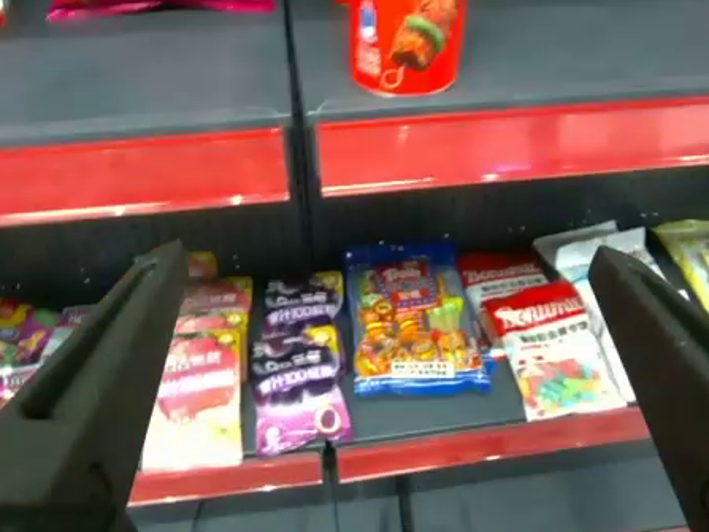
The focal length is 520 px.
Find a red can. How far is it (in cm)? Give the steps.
Position in the image: (408, 23)
Edge pixels: (351, 42), (462, 42)
Size in pixels = 462 - 351 = 111 px
Real size ≈ 6.1 cm
Depth = focal length × real size / size in pixels = 520 × 6.1 / 111 = 28.6 cm
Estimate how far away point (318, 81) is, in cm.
31.0
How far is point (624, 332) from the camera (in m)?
0.112
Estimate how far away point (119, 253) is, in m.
0.736
